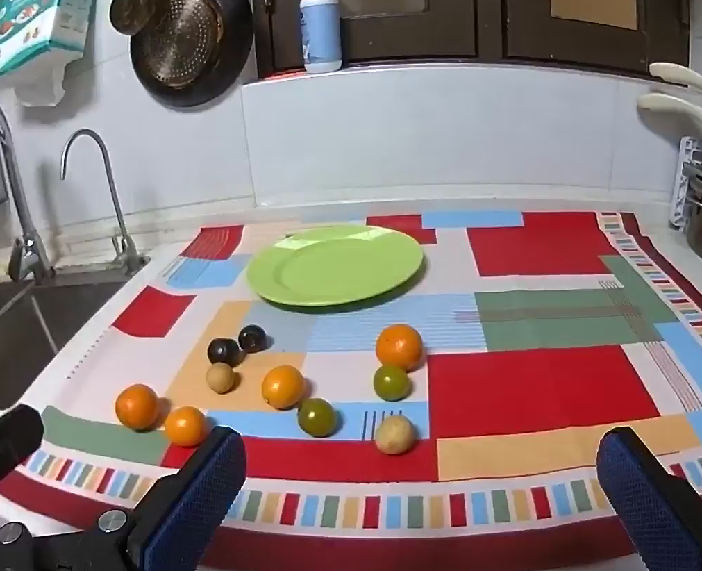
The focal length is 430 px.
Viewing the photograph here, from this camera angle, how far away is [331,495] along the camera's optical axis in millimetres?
256

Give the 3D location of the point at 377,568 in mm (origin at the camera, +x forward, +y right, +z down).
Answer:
(204, 9, 159)

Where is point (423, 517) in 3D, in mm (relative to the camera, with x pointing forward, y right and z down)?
(232, 40, 142)

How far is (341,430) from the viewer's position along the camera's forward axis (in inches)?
12.13

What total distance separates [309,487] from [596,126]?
63.3 cm

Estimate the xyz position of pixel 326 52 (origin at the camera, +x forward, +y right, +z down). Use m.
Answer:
(0.579, -0.049, -0.350)

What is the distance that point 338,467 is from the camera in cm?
27.6

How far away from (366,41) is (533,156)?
0.327 metres

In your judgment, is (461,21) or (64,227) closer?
(461,21)

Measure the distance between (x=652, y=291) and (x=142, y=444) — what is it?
559 mm

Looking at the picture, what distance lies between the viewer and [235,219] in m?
0.704

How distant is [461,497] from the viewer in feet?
0.786

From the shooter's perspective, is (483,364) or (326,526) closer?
(326,526)

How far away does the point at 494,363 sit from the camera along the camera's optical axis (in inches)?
13.85

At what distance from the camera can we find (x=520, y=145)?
0.595 meters

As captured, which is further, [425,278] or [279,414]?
[425,278]

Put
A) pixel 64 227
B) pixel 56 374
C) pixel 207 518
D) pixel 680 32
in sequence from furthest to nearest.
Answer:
pixel 64 227 → pixel 680 32 → pixel 56 374 → pixel 207 518

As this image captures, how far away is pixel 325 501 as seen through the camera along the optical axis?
25.2cm

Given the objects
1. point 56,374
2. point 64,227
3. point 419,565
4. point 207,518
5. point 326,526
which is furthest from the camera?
point 64,227

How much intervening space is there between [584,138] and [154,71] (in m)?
0.688

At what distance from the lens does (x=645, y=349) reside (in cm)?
33.1

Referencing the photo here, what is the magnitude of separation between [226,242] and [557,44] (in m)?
0.630

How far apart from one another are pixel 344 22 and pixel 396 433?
625 mm
